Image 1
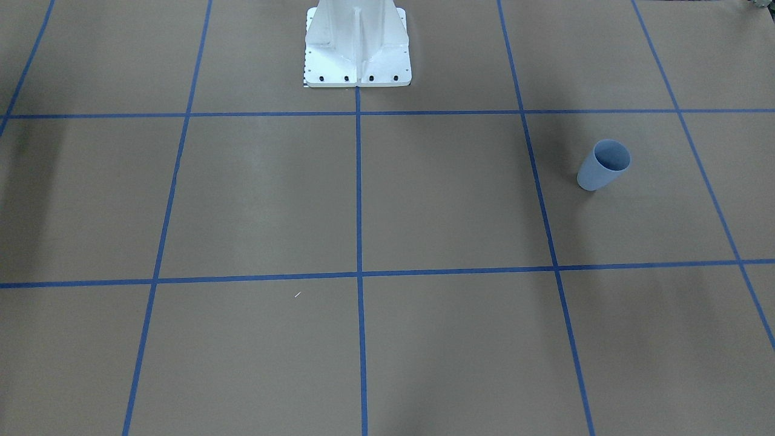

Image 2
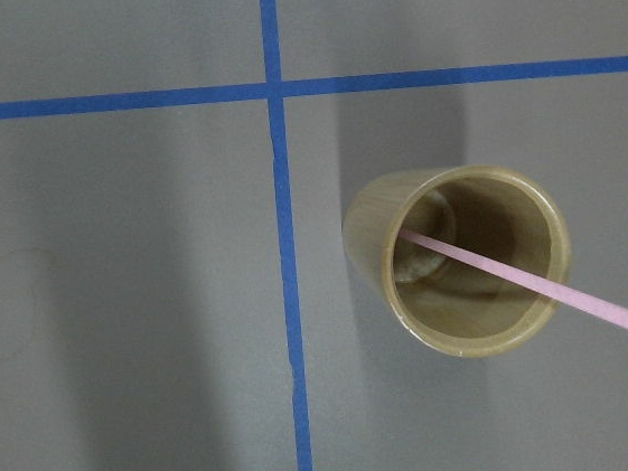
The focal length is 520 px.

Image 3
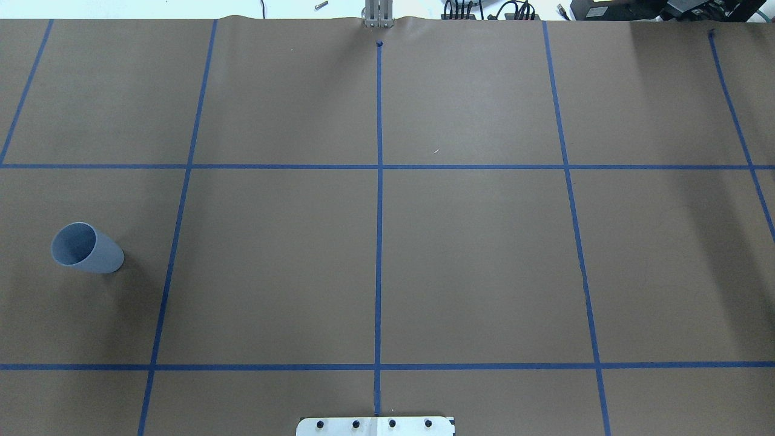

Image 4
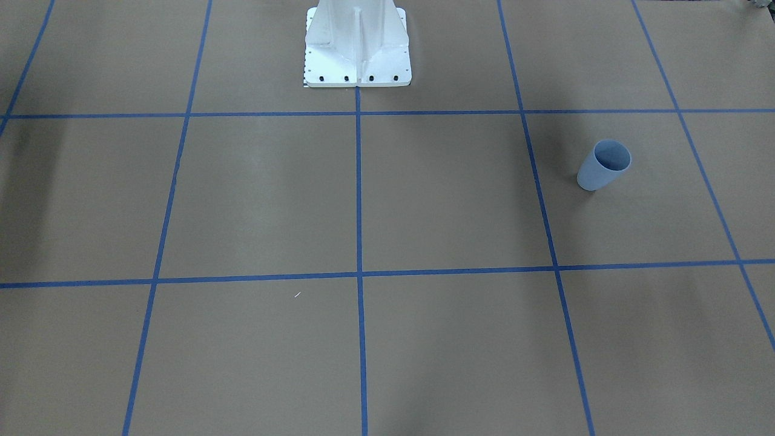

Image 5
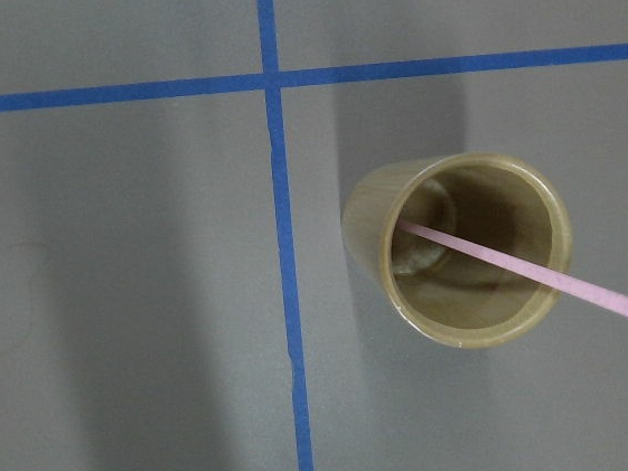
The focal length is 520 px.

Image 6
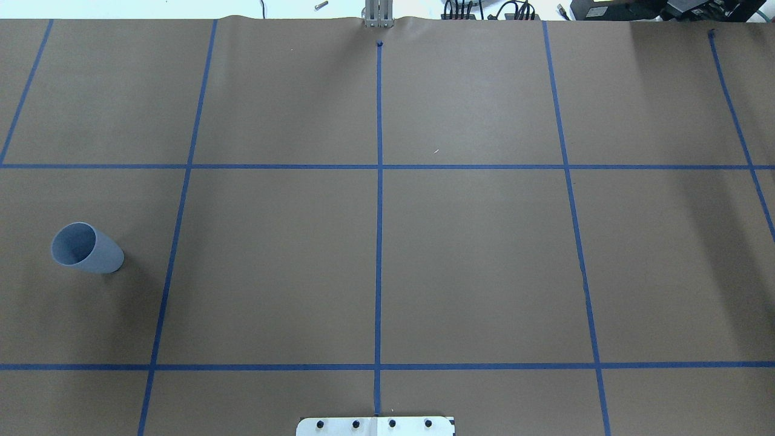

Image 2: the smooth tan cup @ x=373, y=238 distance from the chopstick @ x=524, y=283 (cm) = 7
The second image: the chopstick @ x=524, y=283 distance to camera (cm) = 22
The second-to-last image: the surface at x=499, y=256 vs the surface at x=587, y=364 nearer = surface at x=499, y=256
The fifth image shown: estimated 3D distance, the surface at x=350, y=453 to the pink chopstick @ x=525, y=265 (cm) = 20
